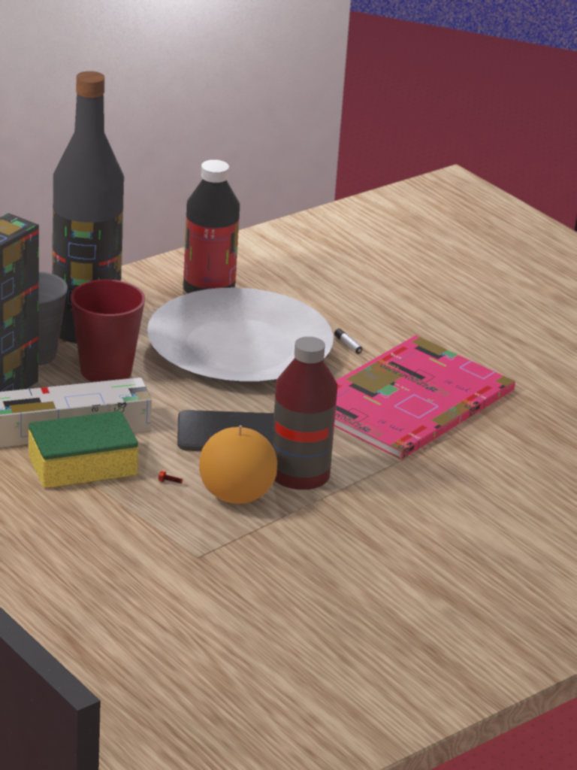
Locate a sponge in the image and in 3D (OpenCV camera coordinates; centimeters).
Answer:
(83, 449), at (-20.3, 6.3, 225.9)

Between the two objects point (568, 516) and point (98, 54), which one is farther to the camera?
point (98, 54)

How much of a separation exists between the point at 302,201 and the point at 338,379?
75.9 cm

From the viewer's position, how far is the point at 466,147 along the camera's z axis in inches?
199.58

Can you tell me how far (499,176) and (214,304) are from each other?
8.072 feet

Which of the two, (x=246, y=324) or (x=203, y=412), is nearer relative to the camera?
(x=203, y=412)

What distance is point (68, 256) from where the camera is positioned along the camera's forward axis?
246.1 cm

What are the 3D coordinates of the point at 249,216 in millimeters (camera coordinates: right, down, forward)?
(-53, -230, 3126)

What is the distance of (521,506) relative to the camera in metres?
2.295

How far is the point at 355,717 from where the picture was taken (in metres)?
1.996

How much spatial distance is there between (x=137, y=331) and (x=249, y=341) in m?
0.156

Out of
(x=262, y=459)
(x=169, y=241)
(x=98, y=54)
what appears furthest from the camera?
(x=169, y=241)

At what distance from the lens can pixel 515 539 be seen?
88.37 inches

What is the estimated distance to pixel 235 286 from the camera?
264.0 centimetres

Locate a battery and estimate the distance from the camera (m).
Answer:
(348, 341), 2.539 m

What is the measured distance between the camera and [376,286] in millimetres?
2671

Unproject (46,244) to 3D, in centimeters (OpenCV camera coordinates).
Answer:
(-30.9, -17.9, 291.8)

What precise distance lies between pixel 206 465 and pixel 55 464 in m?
0.151

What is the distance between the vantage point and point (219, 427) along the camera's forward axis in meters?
2.369
